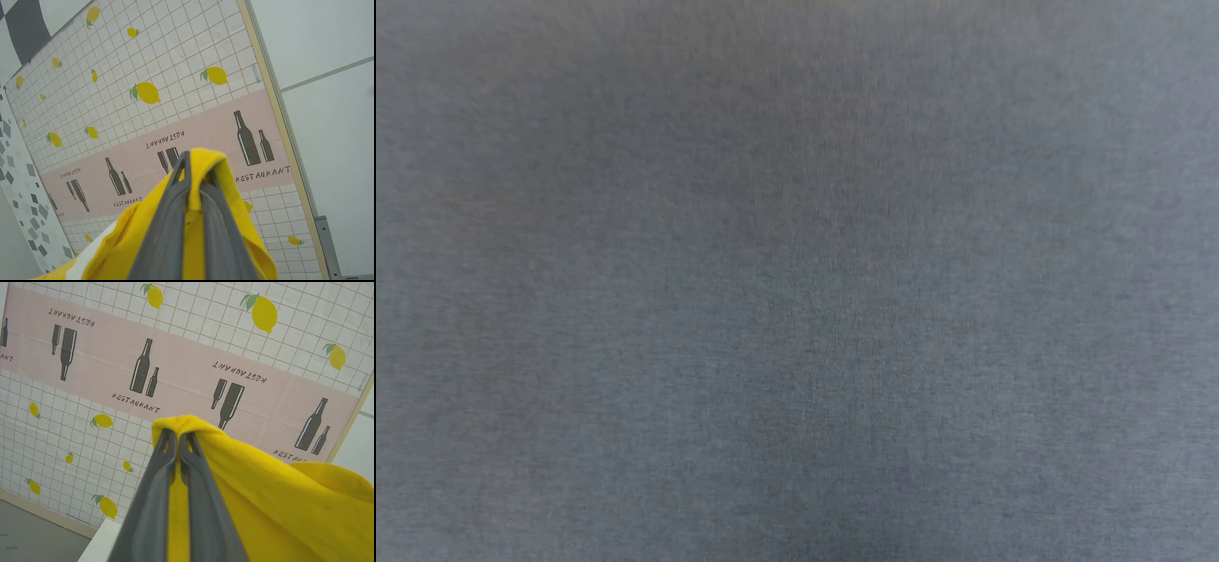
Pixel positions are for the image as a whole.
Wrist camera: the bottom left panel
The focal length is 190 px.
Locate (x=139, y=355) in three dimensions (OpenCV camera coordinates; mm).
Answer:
(-156, -222, 601)

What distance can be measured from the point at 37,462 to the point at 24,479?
11.8 centimetres

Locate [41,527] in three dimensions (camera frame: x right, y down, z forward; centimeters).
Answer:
(-62.7, 46.2, 75.8)

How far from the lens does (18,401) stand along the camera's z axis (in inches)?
25.87

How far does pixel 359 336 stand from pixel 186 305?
0.534 metres

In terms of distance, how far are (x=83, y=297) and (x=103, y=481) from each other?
65.8 cm

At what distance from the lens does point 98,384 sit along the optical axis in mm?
629

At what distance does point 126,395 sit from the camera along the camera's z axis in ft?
2.086

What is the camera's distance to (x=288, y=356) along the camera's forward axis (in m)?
0.598

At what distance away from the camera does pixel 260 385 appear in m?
0.619

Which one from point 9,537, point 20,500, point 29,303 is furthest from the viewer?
point 20,500

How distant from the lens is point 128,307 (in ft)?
1.850

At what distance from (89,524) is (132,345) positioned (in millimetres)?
755

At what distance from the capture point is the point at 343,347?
59.1 centimetres

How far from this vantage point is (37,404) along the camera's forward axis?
0.657 metres

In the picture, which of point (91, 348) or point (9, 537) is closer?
point (91, 348)

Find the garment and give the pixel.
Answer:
(272, 499)
